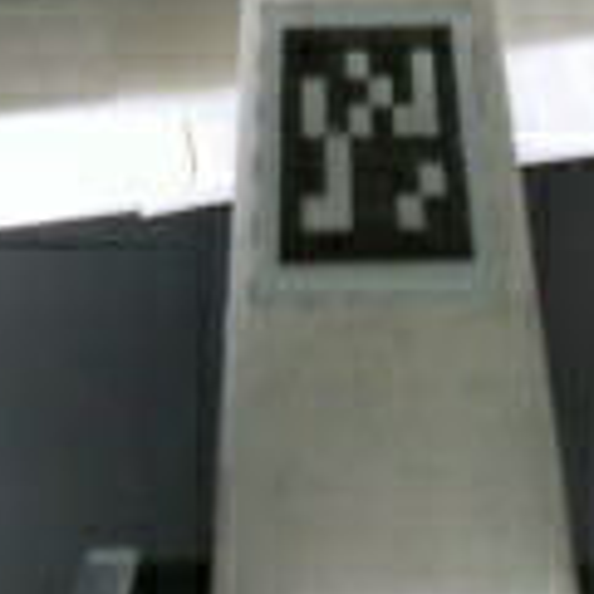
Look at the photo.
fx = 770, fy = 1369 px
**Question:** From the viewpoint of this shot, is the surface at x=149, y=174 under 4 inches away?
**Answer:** nope

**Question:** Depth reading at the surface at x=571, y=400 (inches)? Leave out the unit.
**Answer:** 10.6

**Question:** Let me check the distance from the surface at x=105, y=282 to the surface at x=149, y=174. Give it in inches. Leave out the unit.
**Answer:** 2.8

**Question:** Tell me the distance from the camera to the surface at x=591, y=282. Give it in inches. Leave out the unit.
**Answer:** 9.6

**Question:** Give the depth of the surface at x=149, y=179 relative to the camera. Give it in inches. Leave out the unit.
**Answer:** 7.4

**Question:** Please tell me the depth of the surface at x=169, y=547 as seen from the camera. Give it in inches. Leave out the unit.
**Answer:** 12.4

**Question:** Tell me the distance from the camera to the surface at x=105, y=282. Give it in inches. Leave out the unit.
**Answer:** 9.9

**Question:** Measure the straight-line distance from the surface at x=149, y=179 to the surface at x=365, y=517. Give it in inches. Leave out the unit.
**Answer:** 5.0

